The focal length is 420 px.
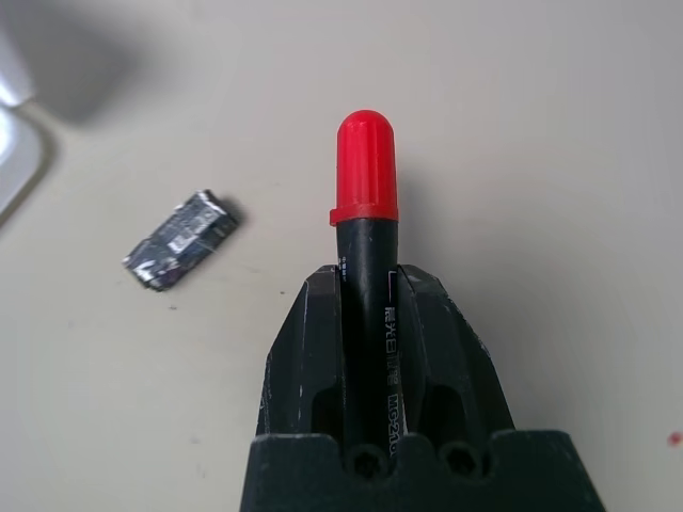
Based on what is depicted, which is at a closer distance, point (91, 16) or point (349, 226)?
point (349, 226)

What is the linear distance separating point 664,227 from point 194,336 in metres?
0.199

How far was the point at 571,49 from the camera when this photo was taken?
0.189m

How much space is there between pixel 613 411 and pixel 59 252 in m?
0.229

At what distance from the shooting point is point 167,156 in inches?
6.96

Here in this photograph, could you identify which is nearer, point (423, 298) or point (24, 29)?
point (423, 298)

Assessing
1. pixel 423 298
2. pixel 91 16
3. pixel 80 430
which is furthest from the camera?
pixel 91 16

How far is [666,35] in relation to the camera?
19.1cm

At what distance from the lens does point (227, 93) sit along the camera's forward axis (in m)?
0.182

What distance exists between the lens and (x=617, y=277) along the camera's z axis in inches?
6.68

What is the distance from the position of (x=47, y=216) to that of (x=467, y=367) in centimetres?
17.5

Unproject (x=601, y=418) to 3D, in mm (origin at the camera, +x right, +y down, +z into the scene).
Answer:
(104, 64, 160)

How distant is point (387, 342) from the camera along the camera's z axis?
0.362ft

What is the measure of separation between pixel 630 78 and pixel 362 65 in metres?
0.122

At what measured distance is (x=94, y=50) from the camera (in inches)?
7.23

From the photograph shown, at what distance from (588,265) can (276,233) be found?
0.423 feet

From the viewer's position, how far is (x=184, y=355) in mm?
164

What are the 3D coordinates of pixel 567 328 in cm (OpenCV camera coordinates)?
(9.3, 2.9, 16.6)

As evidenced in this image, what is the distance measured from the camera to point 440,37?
189 millimetres

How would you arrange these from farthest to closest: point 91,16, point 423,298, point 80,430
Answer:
point 91,16 → point 80,430 → point 423,298

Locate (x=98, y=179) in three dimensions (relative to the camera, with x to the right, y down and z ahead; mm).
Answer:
(-99, -31, 175)

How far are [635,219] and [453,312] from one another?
0.430ft

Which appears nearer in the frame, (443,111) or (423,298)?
(423,298)
